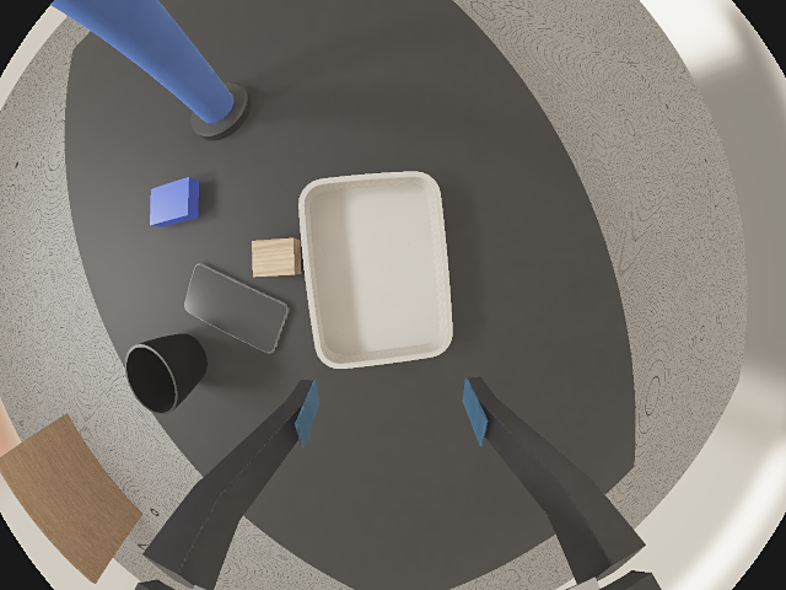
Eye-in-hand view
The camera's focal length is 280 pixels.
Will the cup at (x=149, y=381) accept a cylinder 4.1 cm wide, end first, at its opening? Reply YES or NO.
YES

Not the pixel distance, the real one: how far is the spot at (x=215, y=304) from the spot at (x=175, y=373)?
10.4 cm

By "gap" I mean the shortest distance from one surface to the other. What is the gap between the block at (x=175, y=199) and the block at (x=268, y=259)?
10.5 cm

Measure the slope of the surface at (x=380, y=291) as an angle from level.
0 degrees

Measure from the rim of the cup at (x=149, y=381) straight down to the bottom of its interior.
8.8 cm

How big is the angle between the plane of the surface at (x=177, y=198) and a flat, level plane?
0 degrees

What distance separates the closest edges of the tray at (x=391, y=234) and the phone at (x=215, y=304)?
3.2 cm

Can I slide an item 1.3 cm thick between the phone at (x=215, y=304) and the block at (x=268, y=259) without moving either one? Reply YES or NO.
YES

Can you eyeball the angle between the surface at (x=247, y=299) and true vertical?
90 degrees

